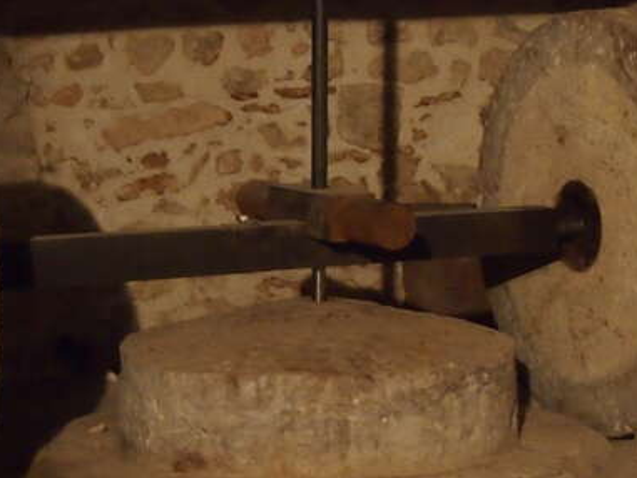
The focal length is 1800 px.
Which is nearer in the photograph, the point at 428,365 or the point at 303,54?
the point at 428,365

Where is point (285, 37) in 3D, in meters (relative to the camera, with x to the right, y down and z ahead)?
(-0.10, -0.62, 5.56)

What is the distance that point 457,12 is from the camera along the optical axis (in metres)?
5.71

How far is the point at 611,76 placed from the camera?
4.39m

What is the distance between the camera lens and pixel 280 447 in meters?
4.02

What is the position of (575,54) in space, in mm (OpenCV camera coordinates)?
(646, -463, 4536)

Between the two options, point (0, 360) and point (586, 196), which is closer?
point (586, 196)

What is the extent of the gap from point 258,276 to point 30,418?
42.8 inches

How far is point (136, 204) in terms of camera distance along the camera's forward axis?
5.49 meters

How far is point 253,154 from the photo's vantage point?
18.3ft

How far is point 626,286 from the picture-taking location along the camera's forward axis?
4.40m

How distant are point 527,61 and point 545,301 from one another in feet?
2.09

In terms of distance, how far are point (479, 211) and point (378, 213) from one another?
493 millimetres

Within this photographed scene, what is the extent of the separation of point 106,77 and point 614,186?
5.67ft

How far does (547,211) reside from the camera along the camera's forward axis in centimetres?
459

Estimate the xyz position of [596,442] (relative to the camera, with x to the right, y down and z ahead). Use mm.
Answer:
(673, 493, 4359)

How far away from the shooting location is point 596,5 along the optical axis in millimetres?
5856

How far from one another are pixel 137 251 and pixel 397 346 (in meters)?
0.65

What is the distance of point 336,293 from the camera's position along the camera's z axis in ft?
18.7

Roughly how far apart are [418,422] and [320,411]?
0.23 metres

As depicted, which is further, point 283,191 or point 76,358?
point 76,358
